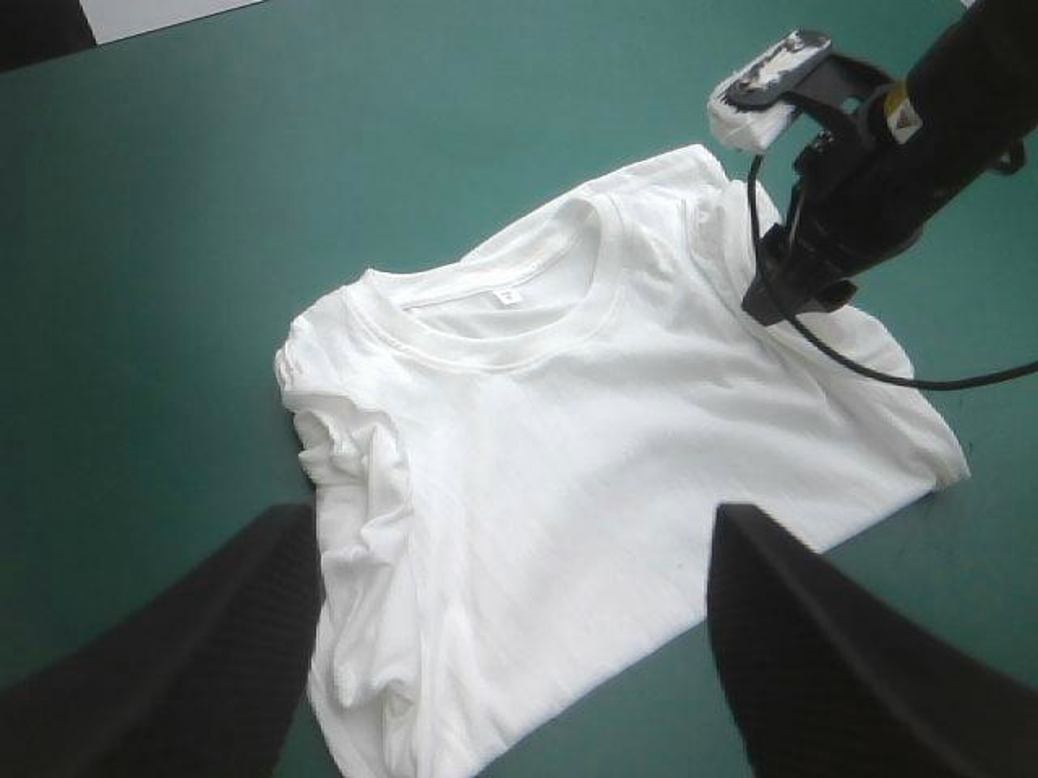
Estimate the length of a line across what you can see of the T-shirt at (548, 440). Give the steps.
True size ≈ 26.9 cm
Opposite edges: (443, 266), (669, 639)
Apparent size = sqrt((669 - 443)^2 + (639 - 266)^2) = 436 px
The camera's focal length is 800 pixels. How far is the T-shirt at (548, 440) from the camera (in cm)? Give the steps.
Distance = focal length * true size / apparent size = 800 * 26.9 / 436 = 49.4 cm
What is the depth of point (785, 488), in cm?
49.3
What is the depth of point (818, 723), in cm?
8.3
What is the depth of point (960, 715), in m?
0.067
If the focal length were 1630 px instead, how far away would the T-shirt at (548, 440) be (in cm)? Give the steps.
Distance = focal length * true size / apparent size = 1630 * 26.9 / 436 = 100.6 cm
